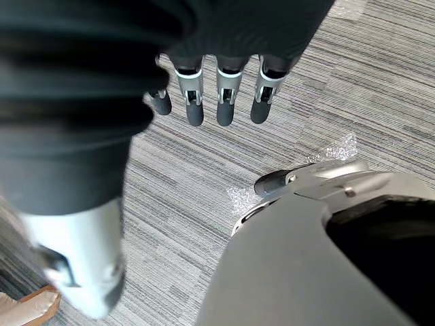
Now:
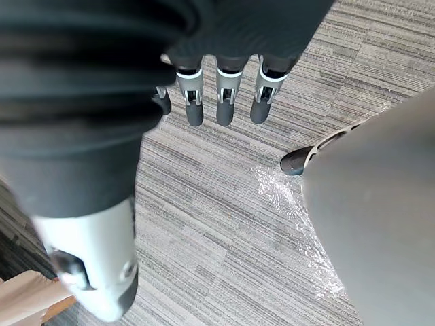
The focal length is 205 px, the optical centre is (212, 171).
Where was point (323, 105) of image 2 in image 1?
[293, 132]
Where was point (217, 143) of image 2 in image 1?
[194, 163]
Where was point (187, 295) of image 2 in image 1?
[159, 315]
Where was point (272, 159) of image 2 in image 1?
[246, 181]
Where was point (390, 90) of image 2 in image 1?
[354, 122]
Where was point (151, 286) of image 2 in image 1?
[124, 306]
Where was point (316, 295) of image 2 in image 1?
hidden
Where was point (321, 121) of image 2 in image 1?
[291, 147]
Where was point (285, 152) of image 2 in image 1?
[258, 175]
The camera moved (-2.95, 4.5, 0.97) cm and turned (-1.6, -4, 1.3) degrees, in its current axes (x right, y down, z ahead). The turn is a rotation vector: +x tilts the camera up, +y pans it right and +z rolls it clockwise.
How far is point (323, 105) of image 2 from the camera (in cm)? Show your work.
In image 1: (293, 132)
Lens distortion: small
With the camera's turn undone = (293, 132) rotated by (1.6, 4, -1.3) degrees = (310, 123)
Disparity in y = 123 - 105 = 18 px
Pixels from centre = 123 - 171 = -48 px
Depth = (focal length * move down - pixels from centre * move ahead) / disparity = (205 * 4.5 - (-48) * 0.97) / 18 = (922.5 - (-46.56)) / 18 = 969.06 / 18 = 53.8 cm
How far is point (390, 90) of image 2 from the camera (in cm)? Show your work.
In image 1: (354, 122)
Lens distortion: small
With the camera's turn undone = (354, 122) rotated by (1.6, 4, -1.3) degrees = (376, 110)
Disparity in y = 110 - 90 = 20 px
Pixels from centre = 110 - 171 = -61 px
Depth = (focal length * move down - pixels from centre * move ahead) / disparity = (205 * 4.5 - (-61) * 0.97) / 20 = (922.5 - (-59.17)) / 20 = 981.67 / 20 = 49.1 cm
